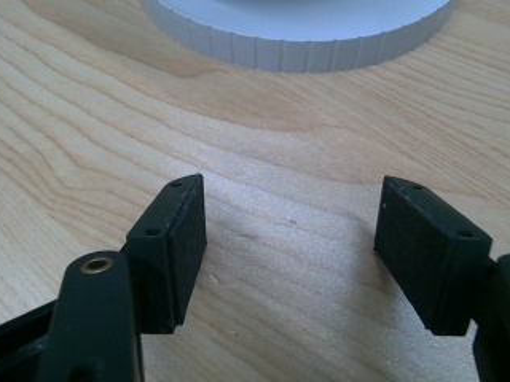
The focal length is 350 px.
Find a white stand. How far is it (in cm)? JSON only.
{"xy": [268, 35], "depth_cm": 13.4}
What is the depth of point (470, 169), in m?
0.12
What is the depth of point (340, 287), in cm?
10.1
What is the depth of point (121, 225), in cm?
11.0
